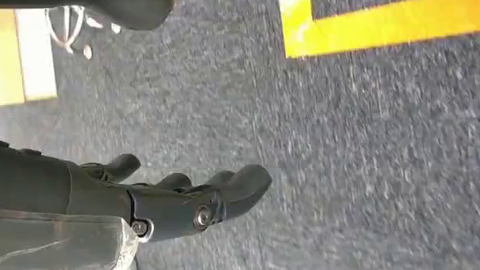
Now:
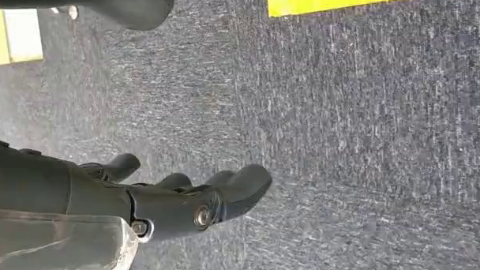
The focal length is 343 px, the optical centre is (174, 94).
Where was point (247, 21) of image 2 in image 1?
[263, 62]
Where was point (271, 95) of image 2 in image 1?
[290, 137]
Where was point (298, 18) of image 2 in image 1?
[316, 59]
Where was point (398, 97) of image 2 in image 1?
[427, 140]
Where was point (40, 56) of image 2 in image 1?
[54, 94]
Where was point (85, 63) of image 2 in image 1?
[99, 102]
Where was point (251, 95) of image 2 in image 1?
[270, 136]
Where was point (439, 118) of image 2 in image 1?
[475, 163]
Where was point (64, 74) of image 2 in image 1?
[77, 112]
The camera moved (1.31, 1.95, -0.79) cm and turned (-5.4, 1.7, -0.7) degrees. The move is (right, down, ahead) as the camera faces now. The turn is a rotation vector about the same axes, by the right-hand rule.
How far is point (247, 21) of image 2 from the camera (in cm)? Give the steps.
Same point in image 1: (263, 62)
Lens distortion: small
With the camera's turn undone = (263, 62) rotated by (5.4, -1.7, 0.7) degrees = (254, 30)
Parallax in y = 30 - 21 = 9 px, too small to triangulate
Depth by eye ≈ 67.0 cm
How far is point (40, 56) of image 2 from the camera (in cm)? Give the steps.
Same point in image 1: (54, 94)
Lens distortion: small
With the camera's turn undone = (54, 94) rotated by (5.4, -1.7, 0.7) degrees = (42, 60)
Parallax in y = 60 - 56 = 4 px, too small to triangulate
Depth by eye ≈ 139.9 cm
